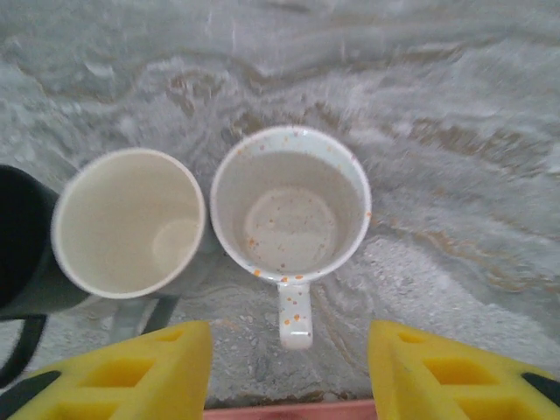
Question: Suppose a radar at the camera lens pinged once. Would the echo off the white speckled mug @ <290, 196> arrive after the echo off the black mug @ <36, 290>?
Answer: yes

Question: Reading the objects left to right like words in a sentence, does the white speckled mug @ <290, 196> come before or after the black mug @ <36, 290>?
Answer: after

Question: To bring the white speckled mug @ <290, 196> into the middle of the view after focusing on the black mug @ <36, 290>, should I tell the operator to pan left or right?
Answer: right

